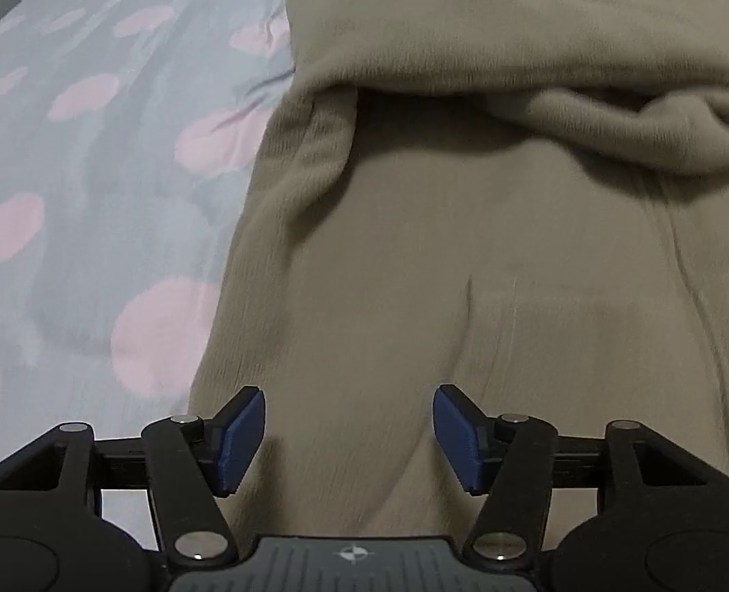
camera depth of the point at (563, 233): 25.0 cm
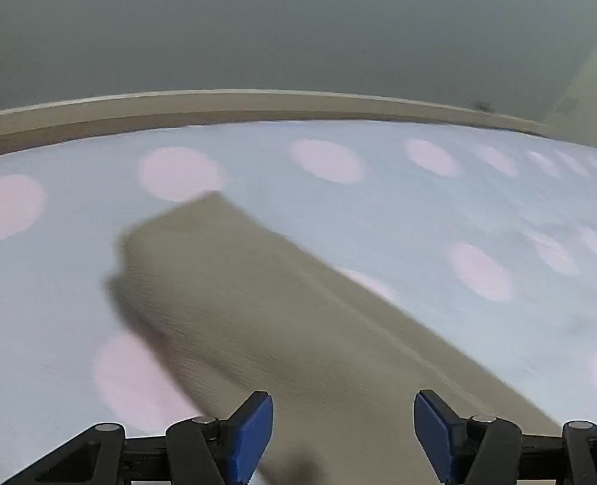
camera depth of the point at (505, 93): 178.6 cm
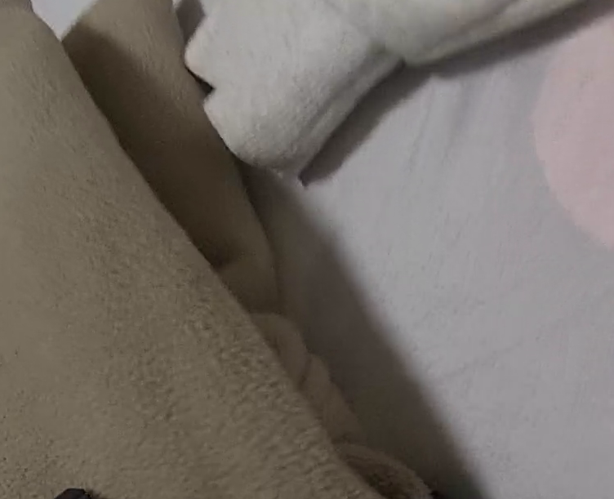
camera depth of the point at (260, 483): 11.1 cm
